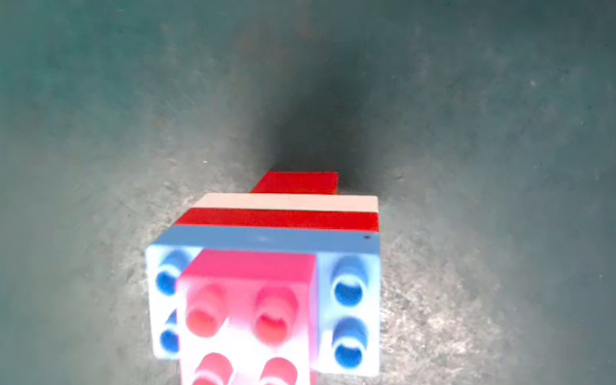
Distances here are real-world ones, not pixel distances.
The segment joining pixel (x=30, y=246) and pixel (x=16, y=73) has a length of 8.1 cm.
Pixel (x=4, y=379) sits 26.9 cm from the camera.
The distance from the camera to pixel (x=76, y=204) is 24.4 cm.
